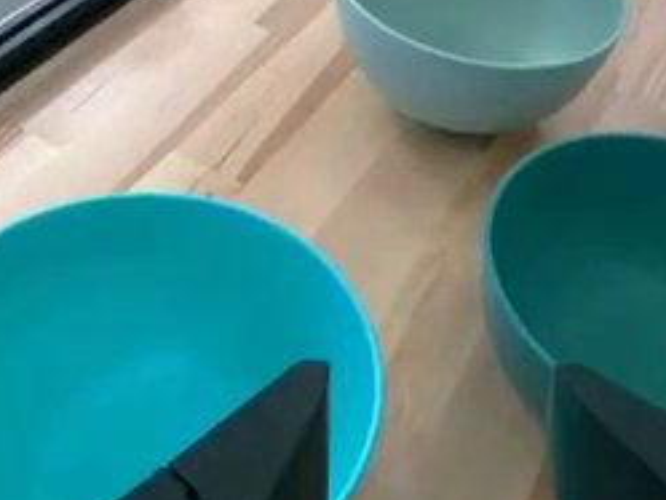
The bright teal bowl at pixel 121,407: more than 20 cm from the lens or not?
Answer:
yes
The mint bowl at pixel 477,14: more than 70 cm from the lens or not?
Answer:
no
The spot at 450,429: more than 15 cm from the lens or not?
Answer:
yes
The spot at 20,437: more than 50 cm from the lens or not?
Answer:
no
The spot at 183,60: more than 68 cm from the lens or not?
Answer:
no
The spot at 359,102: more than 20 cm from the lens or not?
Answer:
yes
